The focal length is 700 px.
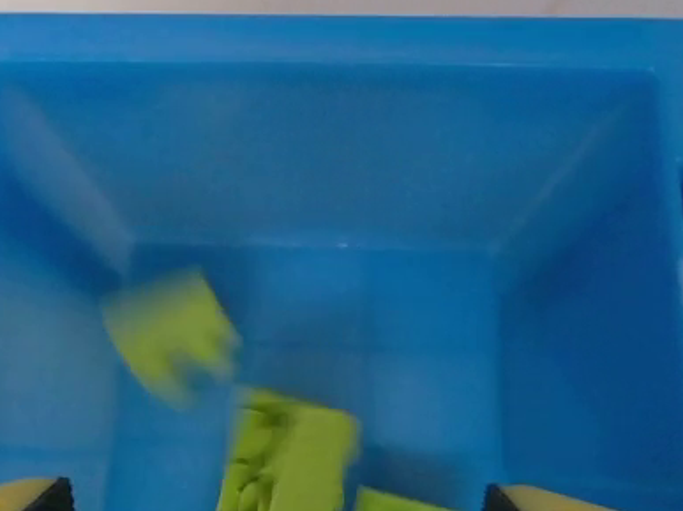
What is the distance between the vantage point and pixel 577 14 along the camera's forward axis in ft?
0.90

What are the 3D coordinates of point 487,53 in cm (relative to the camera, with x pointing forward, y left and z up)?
(13.8, -2.8, 3.9)

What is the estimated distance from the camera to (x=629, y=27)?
142mm

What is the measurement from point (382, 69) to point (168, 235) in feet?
0.37

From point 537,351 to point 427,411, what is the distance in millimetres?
45

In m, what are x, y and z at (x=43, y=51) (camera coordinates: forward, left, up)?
(0.134, 0.060, 0.041)

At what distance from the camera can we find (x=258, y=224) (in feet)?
0.70

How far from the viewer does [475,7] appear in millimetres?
274

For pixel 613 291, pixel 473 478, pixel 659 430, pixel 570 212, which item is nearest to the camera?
pixel 659 430

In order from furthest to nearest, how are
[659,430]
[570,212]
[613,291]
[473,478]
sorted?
[473,478] > [570,212] > [613,291] > [659,430]

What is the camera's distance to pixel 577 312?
169 millimetres

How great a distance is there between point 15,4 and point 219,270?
0.14 meters

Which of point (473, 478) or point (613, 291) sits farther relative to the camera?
point (473, 478)

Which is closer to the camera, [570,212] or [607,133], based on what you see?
[607,133]

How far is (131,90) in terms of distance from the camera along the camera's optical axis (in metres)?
0.14

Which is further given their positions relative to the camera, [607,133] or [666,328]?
[607,133]

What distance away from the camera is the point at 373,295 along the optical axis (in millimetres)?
232

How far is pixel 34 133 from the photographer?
0.484ft

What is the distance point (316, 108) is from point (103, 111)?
4.7 cm

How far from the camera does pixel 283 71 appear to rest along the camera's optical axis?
137 millimetres

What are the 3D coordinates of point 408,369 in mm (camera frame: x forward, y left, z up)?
(227, -21, -37)

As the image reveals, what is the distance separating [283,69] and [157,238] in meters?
0.11

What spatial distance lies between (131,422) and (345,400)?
2.72 inches
